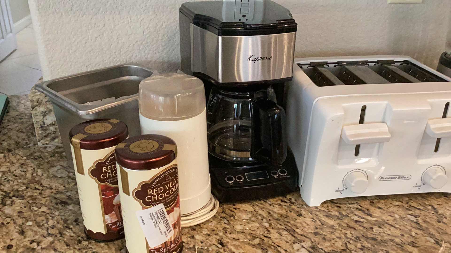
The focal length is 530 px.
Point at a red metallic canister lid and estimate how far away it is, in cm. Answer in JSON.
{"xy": [145, 152], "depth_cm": 62.6}
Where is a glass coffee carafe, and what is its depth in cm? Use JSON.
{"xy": [246, 126], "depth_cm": 81.2}
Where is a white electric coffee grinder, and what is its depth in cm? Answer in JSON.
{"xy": [189, 134], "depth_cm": 69.7}
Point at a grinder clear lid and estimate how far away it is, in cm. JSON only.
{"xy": [171, 97], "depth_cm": 67.7}
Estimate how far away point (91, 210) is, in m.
0.689
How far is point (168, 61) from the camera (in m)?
0.954
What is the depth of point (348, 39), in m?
1.009
